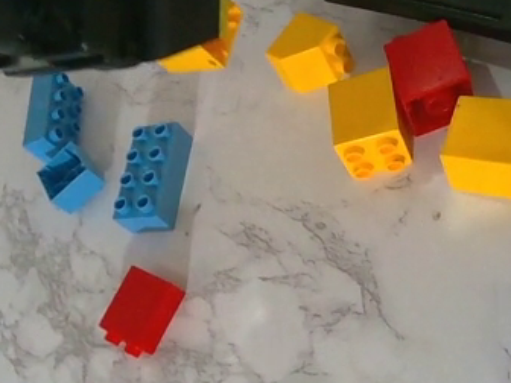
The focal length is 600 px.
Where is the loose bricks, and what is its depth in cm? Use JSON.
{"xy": [408, 114], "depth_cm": 28.7}
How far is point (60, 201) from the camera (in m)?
0.375
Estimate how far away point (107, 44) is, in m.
0.205
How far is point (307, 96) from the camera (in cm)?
34.7
